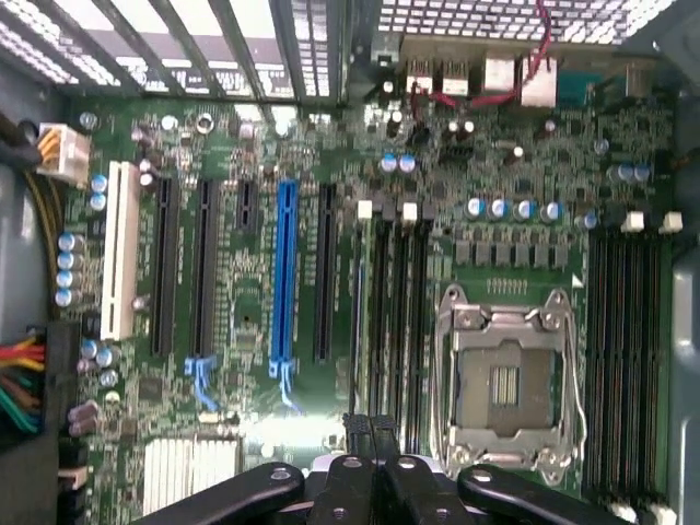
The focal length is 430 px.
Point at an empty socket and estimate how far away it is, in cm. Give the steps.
Pixel: (509, 383)
Opposite edges: (436, 382), (579, 388)
Span in pixels = √((579 - 436)² + (388 - 382)²) = 143 px
Physical span ≈ 7.5 cm
Depth = focal length · physical span / span in pixels = 430 · 7.5 / 143 = 22.6 cm
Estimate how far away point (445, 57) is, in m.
0.206
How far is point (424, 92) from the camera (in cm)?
21.4
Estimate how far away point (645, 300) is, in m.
0.227
